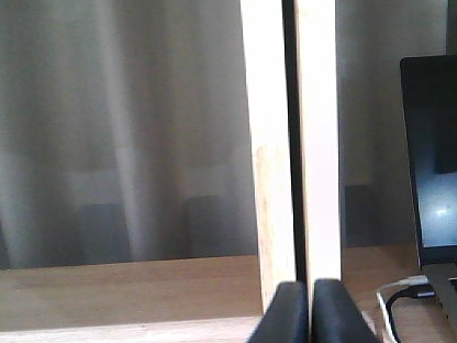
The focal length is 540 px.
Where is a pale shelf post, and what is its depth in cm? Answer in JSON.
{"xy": [260, 96], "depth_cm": 24.8}
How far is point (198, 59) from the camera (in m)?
0.631
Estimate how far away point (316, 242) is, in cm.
26.9
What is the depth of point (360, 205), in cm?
68.3
